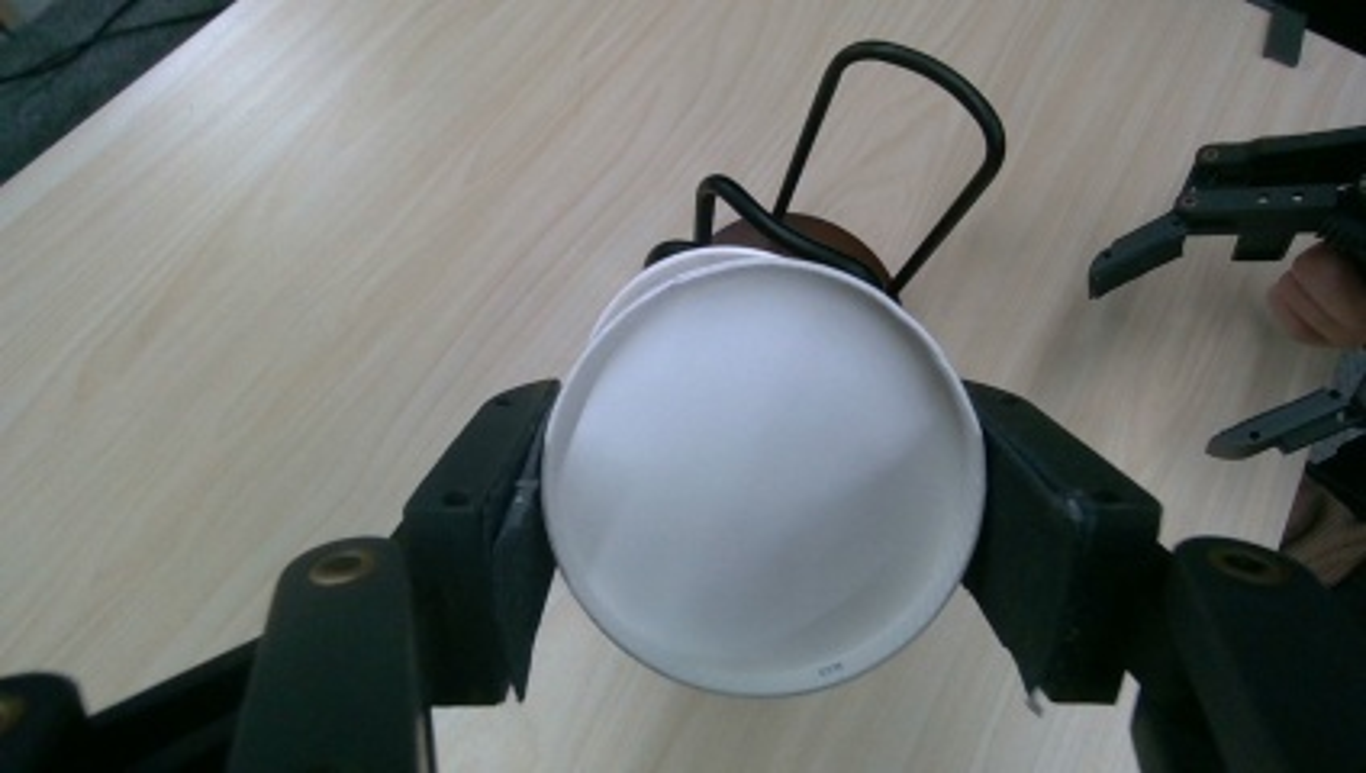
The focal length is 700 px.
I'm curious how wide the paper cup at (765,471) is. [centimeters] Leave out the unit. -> 5.2
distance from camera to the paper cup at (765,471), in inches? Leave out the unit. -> 3.3
